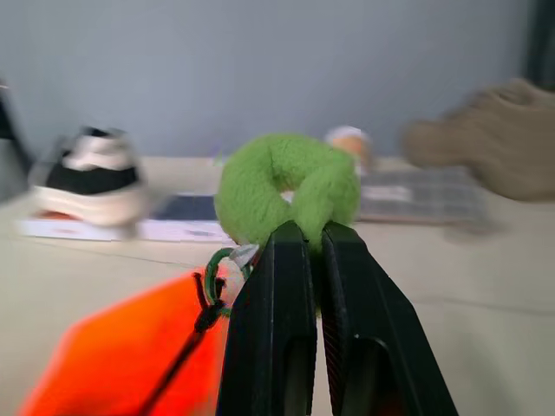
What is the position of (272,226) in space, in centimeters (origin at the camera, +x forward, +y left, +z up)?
(9.7, 0.1, -0.6)

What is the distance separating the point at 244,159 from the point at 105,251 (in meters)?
0.390

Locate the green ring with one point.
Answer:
(286, 186)

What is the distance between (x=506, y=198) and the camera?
43.5 cm

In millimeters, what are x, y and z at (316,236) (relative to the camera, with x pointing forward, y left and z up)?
(90, -11, -8)

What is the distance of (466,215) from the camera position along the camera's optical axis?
0.386 m

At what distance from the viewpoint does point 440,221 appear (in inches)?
15.51

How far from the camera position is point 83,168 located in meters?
0.419

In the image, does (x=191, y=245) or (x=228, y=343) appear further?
(x=191, y=245)

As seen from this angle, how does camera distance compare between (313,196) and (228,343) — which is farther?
(313,196)

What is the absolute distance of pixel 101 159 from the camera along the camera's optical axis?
0.415m

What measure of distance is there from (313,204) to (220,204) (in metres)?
0.032

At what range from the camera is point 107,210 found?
0.426 meters

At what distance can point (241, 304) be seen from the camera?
66 millimetres

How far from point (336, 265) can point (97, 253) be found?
438 millimetres

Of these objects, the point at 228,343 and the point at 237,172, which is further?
the point at 237,172

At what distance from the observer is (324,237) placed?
8.7 cm

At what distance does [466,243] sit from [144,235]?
1.249 feet
